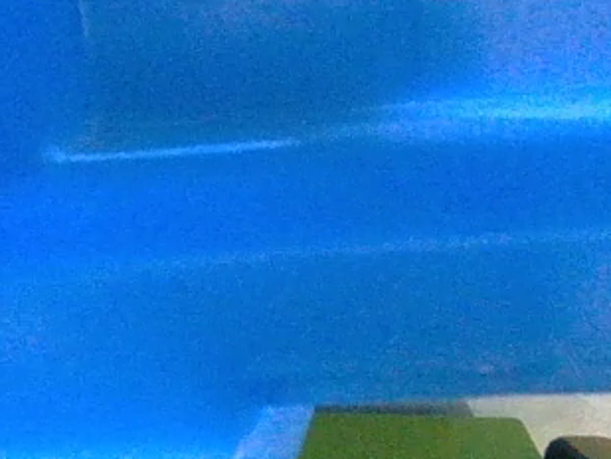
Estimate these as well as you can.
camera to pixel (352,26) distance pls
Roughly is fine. 10 cm
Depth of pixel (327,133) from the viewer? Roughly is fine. 10 cm
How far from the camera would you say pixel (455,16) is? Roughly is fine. 10 cm
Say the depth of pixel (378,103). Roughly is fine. 10 cm
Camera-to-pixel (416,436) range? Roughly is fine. 10 cm
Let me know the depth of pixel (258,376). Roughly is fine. 5 cm
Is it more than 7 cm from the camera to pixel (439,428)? Yes
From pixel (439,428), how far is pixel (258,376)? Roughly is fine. 6 cm
